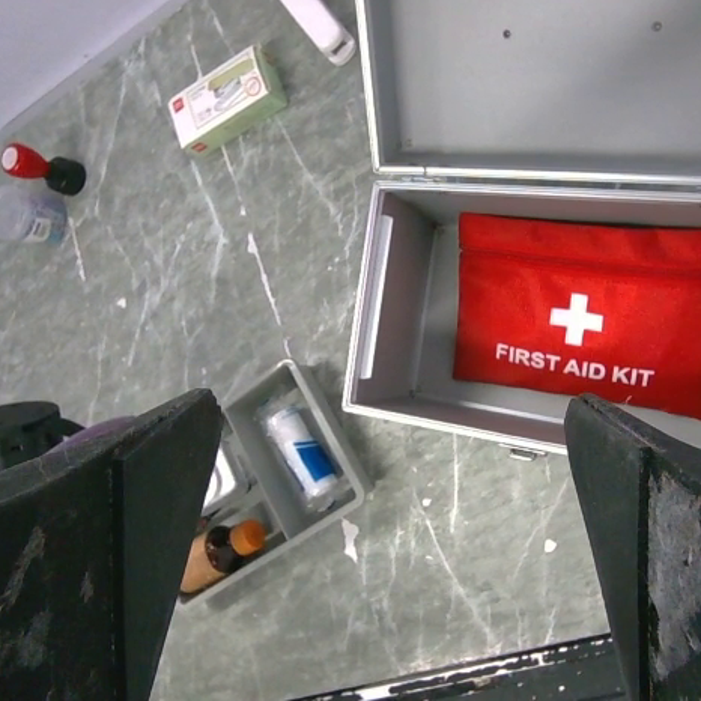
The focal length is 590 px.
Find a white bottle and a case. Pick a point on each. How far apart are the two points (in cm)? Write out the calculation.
White bottle: at (23, 212), depth ≈ 63.4 cm
Case: at (588, 100), depth ≈ 36.0 cm
Gap in the image plane ≈ 53.1 cm
Depth gap = 63.4 − 36.0 = 27.4 cm
Distance = √(gap in the image plane² + depth gap²) = √(53.1² + 27.4²) = 59.8 cm
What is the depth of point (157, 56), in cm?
63.9
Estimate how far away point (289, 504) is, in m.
0.546
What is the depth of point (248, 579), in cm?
56.7
